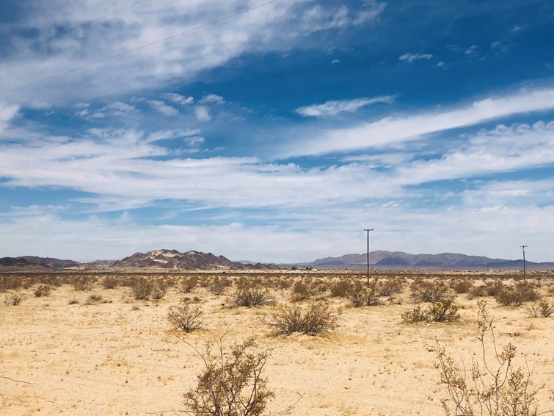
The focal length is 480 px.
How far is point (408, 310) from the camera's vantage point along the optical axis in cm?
2360

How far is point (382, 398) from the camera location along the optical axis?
9.78m

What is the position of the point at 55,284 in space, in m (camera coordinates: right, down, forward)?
(-21.75, 7.51, 45.64)

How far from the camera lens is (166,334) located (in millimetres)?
17563

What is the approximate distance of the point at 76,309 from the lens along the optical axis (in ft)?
85.2

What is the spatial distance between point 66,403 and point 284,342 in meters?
7.98

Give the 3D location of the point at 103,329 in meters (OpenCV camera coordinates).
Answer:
(-6.93, 4.86, 18.57)

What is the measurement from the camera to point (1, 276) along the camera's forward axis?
56699mm

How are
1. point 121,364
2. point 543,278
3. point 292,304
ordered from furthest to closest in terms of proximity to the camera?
point 543,278
point 292,304
point 121,364

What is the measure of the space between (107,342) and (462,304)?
19727mm

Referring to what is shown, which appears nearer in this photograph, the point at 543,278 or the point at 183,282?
the point at 183,282

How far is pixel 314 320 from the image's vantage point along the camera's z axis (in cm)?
1716

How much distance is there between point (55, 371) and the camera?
11755 millimetres

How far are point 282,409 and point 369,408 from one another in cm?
169

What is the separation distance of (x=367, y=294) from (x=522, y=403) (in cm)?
2310

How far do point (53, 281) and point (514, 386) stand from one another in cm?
4967

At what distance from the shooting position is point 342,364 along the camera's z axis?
12921mm

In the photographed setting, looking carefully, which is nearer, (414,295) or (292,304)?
(292,304)

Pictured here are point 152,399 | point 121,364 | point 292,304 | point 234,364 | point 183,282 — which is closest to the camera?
point 234,364

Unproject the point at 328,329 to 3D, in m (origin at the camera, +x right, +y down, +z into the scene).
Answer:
(1.91, 4.57, 17.80)

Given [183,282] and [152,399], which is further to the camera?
[183,282]

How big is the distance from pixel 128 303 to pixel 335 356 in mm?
19001

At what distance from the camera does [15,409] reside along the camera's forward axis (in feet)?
28.8
